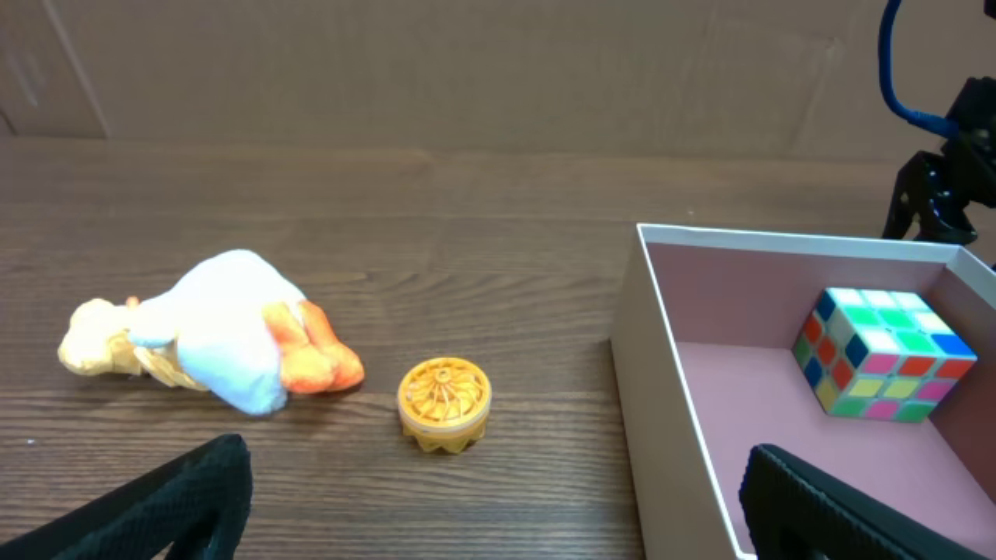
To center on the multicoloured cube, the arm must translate right.
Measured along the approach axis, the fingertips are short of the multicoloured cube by 6.2 in.
